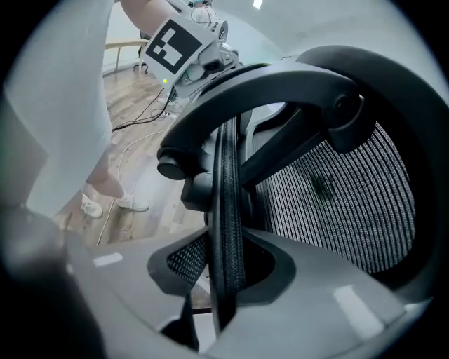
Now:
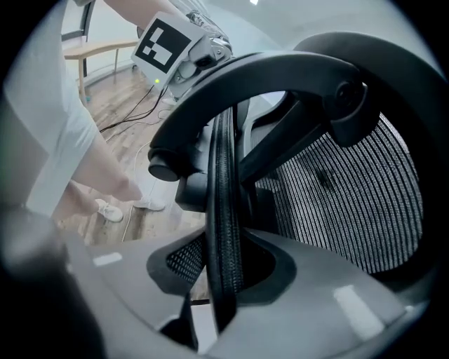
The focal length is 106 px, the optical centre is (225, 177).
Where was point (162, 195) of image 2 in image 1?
[145, 195]
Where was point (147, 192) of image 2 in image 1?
[129, 191]
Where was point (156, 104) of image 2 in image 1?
[150, 104]
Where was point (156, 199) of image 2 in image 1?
[138, 199]
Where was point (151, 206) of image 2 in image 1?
[134, 206]
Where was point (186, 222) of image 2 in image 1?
[164, 226]
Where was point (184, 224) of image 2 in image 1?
[162, 227]
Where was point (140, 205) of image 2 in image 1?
[122, 204]
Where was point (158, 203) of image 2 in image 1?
[141, 204]
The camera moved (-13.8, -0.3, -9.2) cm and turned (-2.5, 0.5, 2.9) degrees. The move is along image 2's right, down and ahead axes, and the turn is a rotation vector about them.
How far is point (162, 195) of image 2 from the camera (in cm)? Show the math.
Match in image 1: (145, 195)
Lens distortion: too large to triangulate
Depth by eye ≈ 88.3 cm
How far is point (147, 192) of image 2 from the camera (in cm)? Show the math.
Match in image 1: (129, 191)
Lens distortion: too large to triangulate
Depth by eye ≈ 81.5 cm
